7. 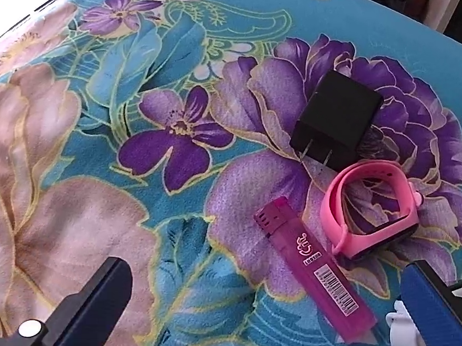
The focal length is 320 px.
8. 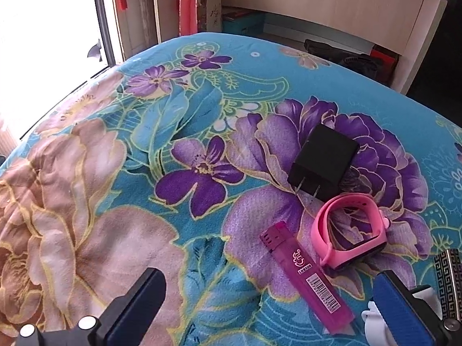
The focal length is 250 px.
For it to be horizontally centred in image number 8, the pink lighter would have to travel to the left.
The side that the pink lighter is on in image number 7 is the right.
